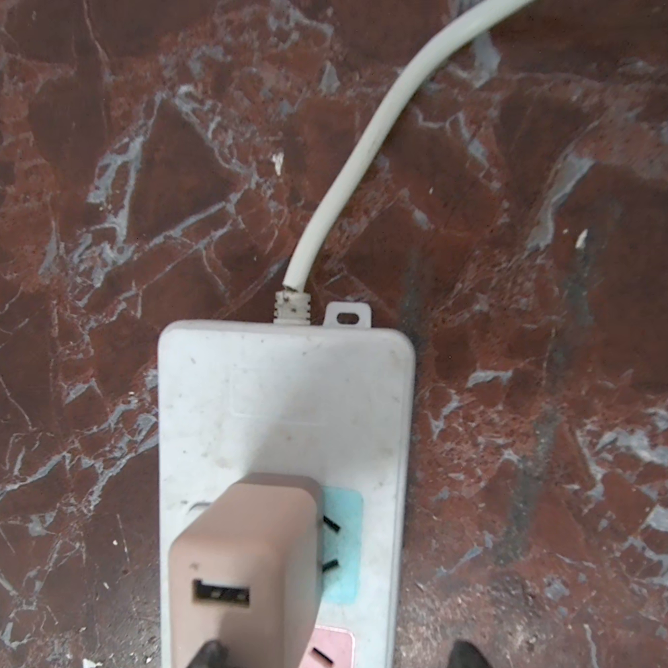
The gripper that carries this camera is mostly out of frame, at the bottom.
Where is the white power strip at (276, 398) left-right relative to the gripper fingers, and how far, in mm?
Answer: left by 15 mm
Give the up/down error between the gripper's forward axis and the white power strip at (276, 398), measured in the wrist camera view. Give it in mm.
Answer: up by 27 mm
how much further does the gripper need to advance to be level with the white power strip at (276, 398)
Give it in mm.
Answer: about 61 mm
